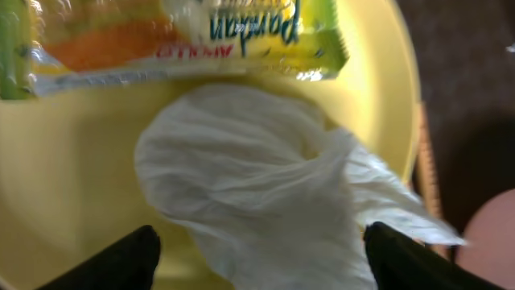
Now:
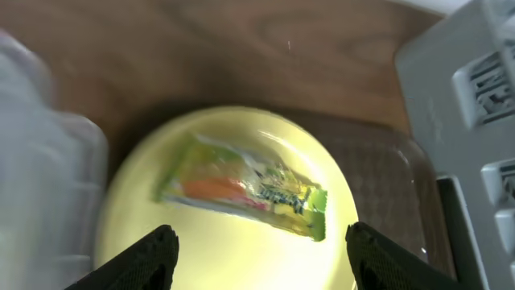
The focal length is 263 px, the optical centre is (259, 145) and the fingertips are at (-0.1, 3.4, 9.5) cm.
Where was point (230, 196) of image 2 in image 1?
[156, 51]
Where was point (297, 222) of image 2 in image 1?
[292, 56]
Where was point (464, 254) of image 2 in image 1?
out of view
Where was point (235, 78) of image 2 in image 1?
out of view
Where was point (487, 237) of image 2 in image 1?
out of view
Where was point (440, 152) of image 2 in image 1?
out of view
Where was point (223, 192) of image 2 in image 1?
[140, 47]
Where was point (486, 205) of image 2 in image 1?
out of view
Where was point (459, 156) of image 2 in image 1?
out of view
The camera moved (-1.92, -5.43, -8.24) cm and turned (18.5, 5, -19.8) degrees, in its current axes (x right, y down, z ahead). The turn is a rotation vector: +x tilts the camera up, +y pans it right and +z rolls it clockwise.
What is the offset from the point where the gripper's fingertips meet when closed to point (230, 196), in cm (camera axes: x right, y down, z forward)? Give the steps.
Same point in image 1: (156, 51)
Lens distortion: small
Without the rotation = (156, 51) rotated by (-18.5, -5, 19.8) degrees = (161, 105)
Parallax in y = 105 - 196 = -91 px
Pixels from centre = 105 - 145 = -40 px
Depth = (focal length * move down - pixels from centre * move ahead) / parallax = (263 * (-5.43) - (-40) * (-8.24)) / (-91) = (-1428.09 - 329.6) / (-91) = -1757.69 / (-91) = 19.3 cm
Right of the camera = (x - centre x) * depth / focal length = (230 - 259) * 19.3 / 263 = -2.1 cm
Down from the camera = (y - centre y) * depth / focal length = (196 - 145) * 19.3 / 263 = 3.7 cm
From the fingertips = (right, down, depth) - fingertips = (-2.1, 3.7, 19.3) - (-0.1, 3.4, 9.5) = (-2.0, 0.3, 9.8) cm
Would closing now pinch that exact spot? no
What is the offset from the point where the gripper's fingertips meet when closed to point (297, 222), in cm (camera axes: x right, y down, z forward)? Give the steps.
Same point in image 1: (292, 56)
Lens distortion: small
Without the rotation = (292, 56) rotated by (-18.5, -5, 19.8) degrees = (281, 154)
Parallax in y = 154 - 222 = -68 px
Pixels from centre = 154 - 145 = 9 px
Depth = (focal length * move down - pixels from centre * move ahead) / parallax = (263 * (-5.43) - 9 * (-8.24)) / (-68) = (-1428.09 - (-74.16)) / (-68) = -1353.93 / (-68) = 19.9 cm
Right of the camera = (x - centre x) * depth / focal length = (297 - 259) * 19.9 / 263 = 2.9 cm
Down from the camera = (y - centre y) * depth / focal length = (222 - 145) * 19.9 / 263 = 5.8 cm
From the fingertips = (right, down, depth) - fingertips = (2.9, 5.8, 19.9) - (-0.1, 3.4, 9.5) = (3.0, 2.4, 10.4) cm
Would closing now pinch that exact spot? no
